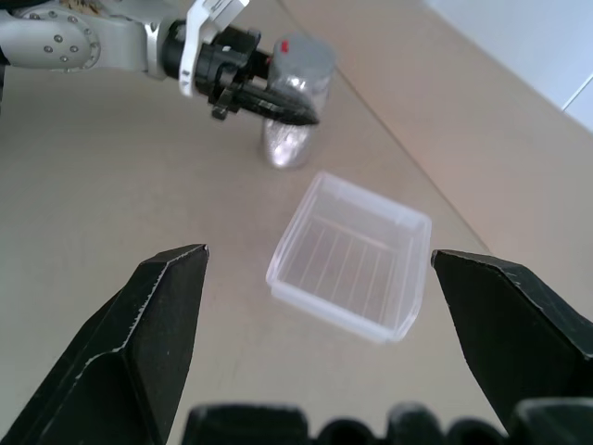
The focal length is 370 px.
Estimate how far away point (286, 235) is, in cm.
27.3
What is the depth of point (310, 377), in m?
0.239
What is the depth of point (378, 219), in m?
0.315
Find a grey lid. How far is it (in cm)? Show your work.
Pixel: (301, 56)
Edge pixels: (274, 50), (335, 61)
Size in pixels = sqrt((335 - 274)^2 + (61 - 50)^2) = 62 px
Real size: about 5.0 cm
Distance from the camera = focal length * real size / size in pixels = 370 * 5.0 / 62 = 29.8 cm
